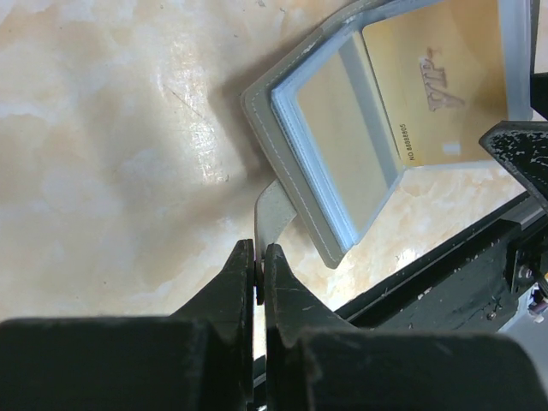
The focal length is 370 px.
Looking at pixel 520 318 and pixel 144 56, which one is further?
pixel 520 318

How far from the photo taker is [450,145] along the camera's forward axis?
0.629 feet

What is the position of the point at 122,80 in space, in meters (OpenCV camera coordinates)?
(-0.054, -0.045, 0.130)

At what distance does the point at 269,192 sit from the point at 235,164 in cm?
2.1

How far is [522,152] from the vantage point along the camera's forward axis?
0.510 feet

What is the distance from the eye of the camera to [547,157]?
0.151 m

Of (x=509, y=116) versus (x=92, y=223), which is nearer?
(x=92, y=223)

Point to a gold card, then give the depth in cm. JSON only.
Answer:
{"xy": [437, 77], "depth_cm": 17.3}

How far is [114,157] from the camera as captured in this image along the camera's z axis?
136 mm

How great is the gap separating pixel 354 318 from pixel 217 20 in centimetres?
20.3

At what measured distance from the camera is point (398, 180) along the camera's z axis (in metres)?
0.215

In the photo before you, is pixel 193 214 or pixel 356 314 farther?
pixel 356 314

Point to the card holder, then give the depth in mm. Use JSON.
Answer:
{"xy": [291, 175], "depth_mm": 161}

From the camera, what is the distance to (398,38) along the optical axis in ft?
0.557

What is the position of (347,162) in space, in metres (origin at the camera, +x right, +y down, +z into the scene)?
(0.035, -0.021, 0.180)

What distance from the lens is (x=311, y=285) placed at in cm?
21.8

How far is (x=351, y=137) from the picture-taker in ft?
0.588

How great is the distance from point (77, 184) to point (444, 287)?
0.287 m

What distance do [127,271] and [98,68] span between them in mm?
79
